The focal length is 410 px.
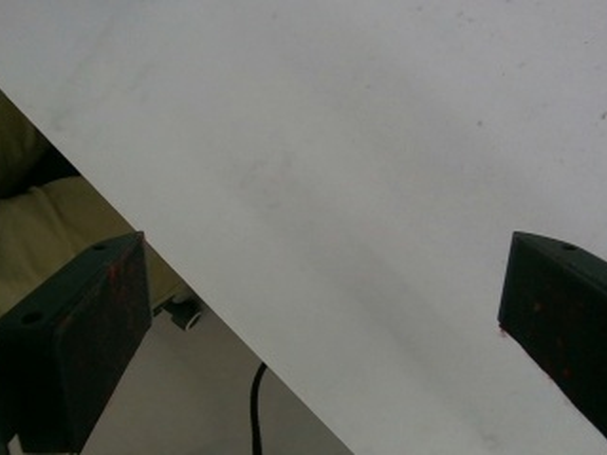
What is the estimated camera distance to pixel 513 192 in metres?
0.24

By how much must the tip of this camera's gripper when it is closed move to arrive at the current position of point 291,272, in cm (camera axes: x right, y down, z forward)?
(-1.2, 2.0, 13.5)

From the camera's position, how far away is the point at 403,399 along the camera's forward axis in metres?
0.24

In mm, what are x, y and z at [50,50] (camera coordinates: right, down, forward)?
(-174, -122, 274)

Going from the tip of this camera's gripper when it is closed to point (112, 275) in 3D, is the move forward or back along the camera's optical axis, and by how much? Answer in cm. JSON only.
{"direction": "back", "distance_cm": 3.4}

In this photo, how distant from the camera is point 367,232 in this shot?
0.802 ft

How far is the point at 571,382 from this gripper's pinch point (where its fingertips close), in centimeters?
6.2

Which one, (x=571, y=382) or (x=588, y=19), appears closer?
(x=571, y=382)

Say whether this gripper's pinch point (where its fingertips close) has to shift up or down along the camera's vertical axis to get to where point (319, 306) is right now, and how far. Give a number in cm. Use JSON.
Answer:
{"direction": "down", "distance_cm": 4.0}

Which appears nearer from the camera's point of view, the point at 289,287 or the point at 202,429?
the point at 289,287

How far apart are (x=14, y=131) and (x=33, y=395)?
0.52 m

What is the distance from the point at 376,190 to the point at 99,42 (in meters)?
0.21

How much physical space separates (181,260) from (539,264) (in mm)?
209

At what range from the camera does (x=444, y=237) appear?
24.0cm

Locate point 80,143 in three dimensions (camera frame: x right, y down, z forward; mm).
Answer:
(-149, -56, 268)

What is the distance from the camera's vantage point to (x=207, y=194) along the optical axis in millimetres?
256

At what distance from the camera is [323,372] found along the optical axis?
0.798 feet

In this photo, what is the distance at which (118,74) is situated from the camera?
0.878 feet

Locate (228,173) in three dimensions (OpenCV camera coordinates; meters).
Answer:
(-0.047, -0.034, 0.255)

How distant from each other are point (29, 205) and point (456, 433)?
0.42 m

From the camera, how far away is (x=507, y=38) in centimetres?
24.3

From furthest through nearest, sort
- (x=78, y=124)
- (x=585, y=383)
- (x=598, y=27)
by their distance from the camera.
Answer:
(x=78, y=124), (x=598, y=27), (x=585, y=383)

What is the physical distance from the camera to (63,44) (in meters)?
0.27

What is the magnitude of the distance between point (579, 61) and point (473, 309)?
0.501 ft

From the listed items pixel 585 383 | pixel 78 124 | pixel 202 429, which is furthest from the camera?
pixel 202 429

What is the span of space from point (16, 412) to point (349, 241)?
0.20 m
